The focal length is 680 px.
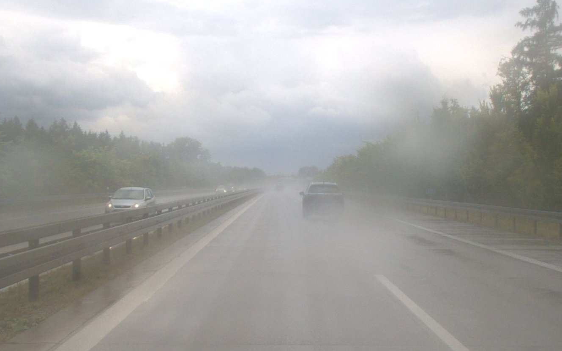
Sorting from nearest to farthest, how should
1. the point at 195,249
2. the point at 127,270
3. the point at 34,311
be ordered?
the point at 34,311 < the point at 127,270 < the point at 195,249

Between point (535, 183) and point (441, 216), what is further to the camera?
point (441, 216)

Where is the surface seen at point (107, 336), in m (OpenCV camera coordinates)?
(-1.74, 1.54, 6.88)

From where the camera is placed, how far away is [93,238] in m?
10.7

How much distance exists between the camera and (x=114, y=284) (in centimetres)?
1069

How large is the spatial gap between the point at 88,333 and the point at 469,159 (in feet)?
117

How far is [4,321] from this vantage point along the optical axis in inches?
302

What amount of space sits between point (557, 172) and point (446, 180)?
13.5 m

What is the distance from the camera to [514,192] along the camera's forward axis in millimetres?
34495

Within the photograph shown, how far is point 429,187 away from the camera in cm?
4142

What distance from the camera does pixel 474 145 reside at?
134 ft

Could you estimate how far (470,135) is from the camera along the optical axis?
134 feet

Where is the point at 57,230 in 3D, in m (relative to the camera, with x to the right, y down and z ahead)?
(-3.33, 0.78, 10.27)

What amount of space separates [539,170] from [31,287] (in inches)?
983

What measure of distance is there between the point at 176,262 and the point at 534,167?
834 inches

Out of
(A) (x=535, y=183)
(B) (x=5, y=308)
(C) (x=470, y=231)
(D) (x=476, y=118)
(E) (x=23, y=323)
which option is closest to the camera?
(E) (x=23, y=323)

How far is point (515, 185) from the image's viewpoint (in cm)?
3271

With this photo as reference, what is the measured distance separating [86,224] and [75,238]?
0.82 ft

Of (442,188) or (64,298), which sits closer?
(64,298)

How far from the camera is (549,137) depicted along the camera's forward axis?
97.0 ft

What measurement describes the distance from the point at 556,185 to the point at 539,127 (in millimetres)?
2565

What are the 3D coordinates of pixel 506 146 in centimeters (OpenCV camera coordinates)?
(1153, -141, 3462)

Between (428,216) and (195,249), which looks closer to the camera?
(195,249)
